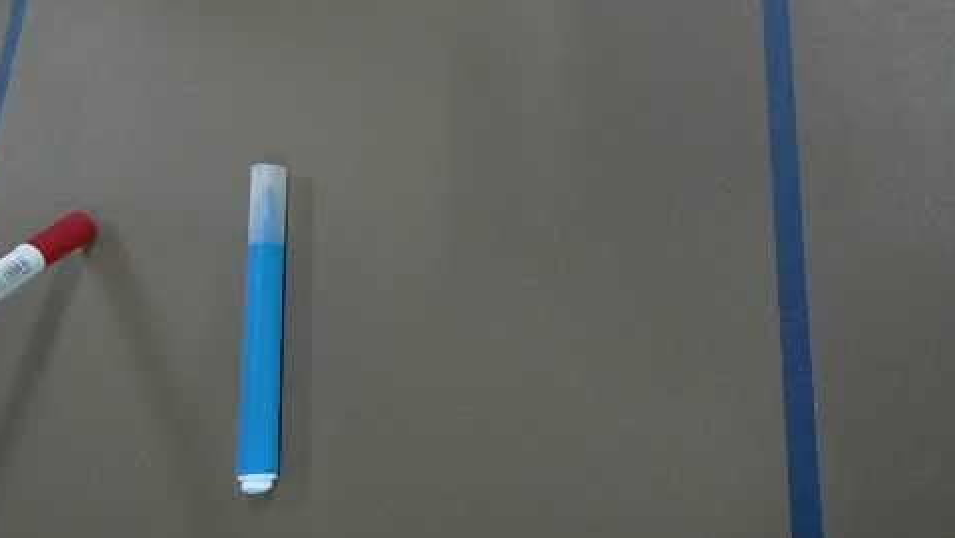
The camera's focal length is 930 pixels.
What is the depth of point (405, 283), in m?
0.377
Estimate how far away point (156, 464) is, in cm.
38.5
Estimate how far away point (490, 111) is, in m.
0.391
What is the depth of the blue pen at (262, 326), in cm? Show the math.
Physical span: about 13.4 cm
Edge pixels: (257, 493), (267, 164)
Span in pixels = sqrt((267 - 257)^2 + (493 - 164)^2) = 329 px
Depth = focal length * physical span / span in pixels = 930 * 13.4 / 329 = 37.9 cm
